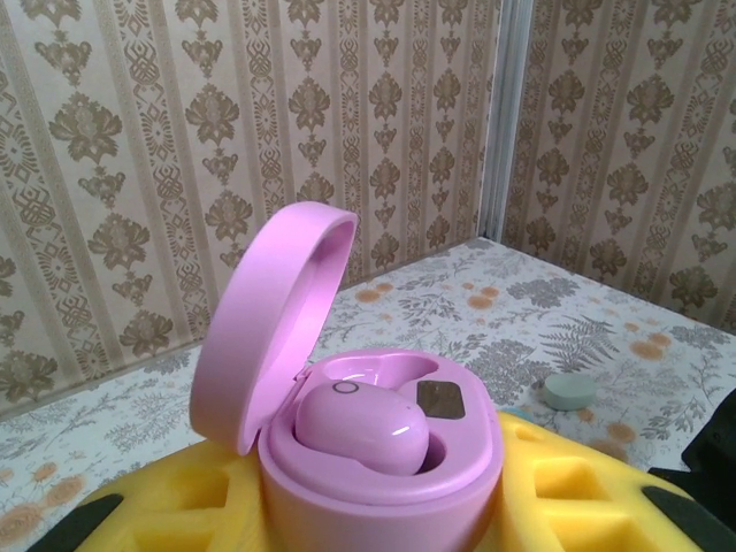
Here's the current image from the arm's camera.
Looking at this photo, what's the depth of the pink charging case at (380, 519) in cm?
5.5 centimeters

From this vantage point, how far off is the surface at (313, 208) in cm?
6.7 centimeters

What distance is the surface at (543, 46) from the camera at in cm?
79.6 centimeters

